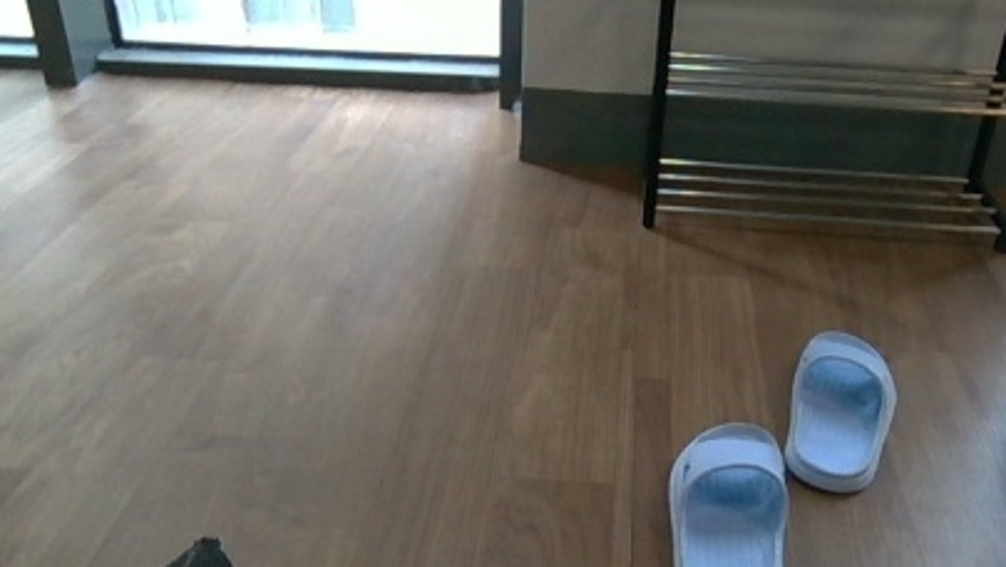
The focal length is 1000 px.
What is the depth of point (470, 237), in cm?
130.7
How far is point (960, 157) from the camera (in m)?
1.448
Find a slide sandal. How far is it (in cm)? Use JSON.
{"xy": [726, 483], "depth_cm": 79.6}
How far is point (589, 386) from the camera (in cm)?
100.8
